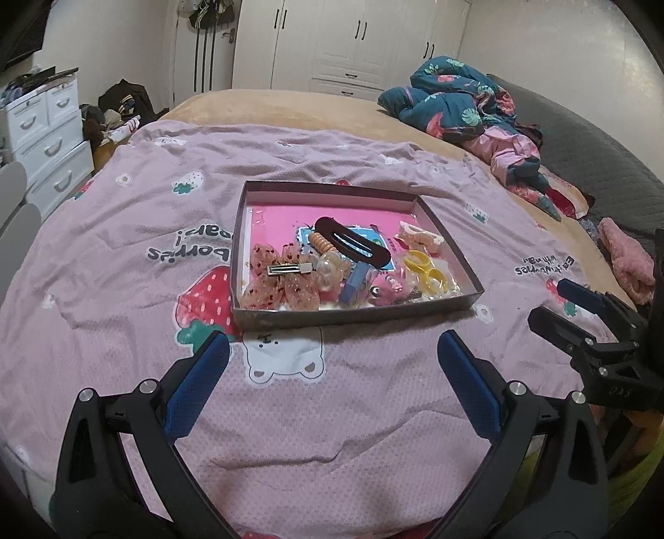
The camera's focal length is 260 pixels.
- Say which is nearer to the lens: the shallow cardboard tray near [357, 317] or pixel [199, 453].
- pixel [199, 453]
- I need to know which of the crumpled teal floral quilt near [452, 102] and the blue rectangular clip near [355, 284] is farther from the camera.
- the crumpled teal floral quilt
- Which is farther out, pixel [355, 145] or pixel [270, 379]?
- pixel [355, 145]
- Can you tell me whether pixel [230, 219] or pixel [204, 317] is closer to the camera?
- pixel [204, 317]
- I'm trying to tell which is farther from the camera, pixel [359, 257] or pixel [395, 474].
- pixel [359, 257]
- Distance of the crumpled teal floral quilt near [452, 102] relative to pixel [199, 453] in inches? No need to be exact.
- about 58 in
